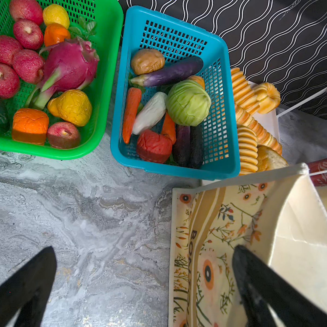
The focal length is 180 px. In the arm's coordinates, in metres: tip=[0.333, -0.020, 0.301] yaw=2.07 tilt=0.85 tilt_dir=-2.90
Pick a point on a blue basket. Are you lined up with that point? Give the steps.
Blue basket: pixel (225, 118)
Going straight down, the gripper lands at: (102, 234)
Offset right in the picture ≈ 0.251 m
Offset up in the picture ≈ 0.226 m
Picture right, in the arm's axes = (cos(yaw), sin(yaw)) = (cos(2.07), sin(2.07)) = (-0.479, 0.878)
Picture up, in the arm's axes = (-sin(yaw), cos(yaw)) = (-0.878, -0.479)
Move = offset right × picture right + offset up × picture up = 0.251 × (-0.479, 0.878) + 0.226 × (-0.878, -0.479) = (-0.319, 0.112) m
New position = tip + move = (0.333, -0.020) + (-0.319, 0.112) = (0.014, 0.092) m
Distance to move = √((-0.319)² + 0.112²) = 0.338 m
Lined up (within 0.02 m)? 0.338 ≥ 0.02, so no
